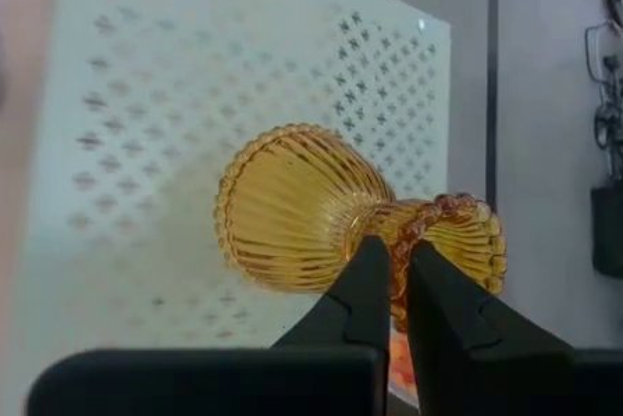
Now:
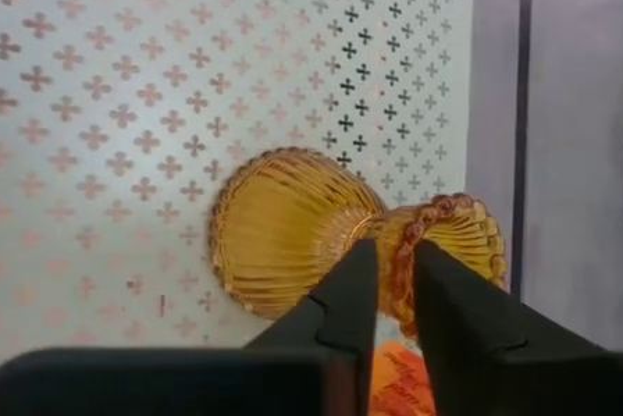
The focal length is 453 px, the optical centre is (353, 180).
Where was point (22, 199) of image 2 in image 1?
[142, 214]
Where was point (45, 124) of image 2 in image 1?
[158, 162]
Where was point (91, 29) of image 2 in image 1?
[190, 97]
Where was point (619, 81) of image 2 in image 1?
[579, 135]
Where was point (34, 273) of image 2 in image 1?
[145, 267]
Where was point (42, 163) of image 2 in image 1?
[155, 189]
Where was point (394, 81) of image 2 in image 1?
[392, 135]
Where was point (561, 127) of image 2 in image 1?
[527, 176]
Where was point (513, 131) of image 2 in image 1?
[484, 179]
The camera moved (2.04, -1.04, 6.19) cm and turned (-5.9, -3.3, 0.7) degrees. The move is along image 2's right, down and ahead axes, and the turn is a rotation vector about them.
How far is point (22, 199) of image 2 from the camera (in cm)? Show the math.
In image 1: (142, 214)
Lens distortion: small
With the camera's turn undone = (142, 214) rotated by (5.9, 3.3, -0.7) degrees = (174, 169)
Shift in x = 174 - 22 = 152 px
Pixels from centre = 174 - 353 = -179 px
Depth = (focal length × move right - pixels from centre × move ahead) / shift = (453 × 2.04 - (-179) × 6.19) / 152 = (924.12 - (-1108.01)) / 152 = 2032.13 / 152 = 13.4 cm
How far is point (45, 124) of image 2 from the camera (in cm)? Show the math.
In image 1: (158, 162)
Lens distortion: small
With the camera's turn undone = (158, 162) rotated by (5.9, 3.3, -0.7) degrees = (186, 118)
Shift in x = 186 - 45 = 141 px
Pixels from centre = 186 - 353 = -167 px
Depth = (focal length × move right - pixels from centre × move ahead) / shift = (453 × 2.04 - (-167) × 6.19) / 141 = (924.12 - (-1033.73)) / 141 = 1957.85 / 141 = 13.9 cm
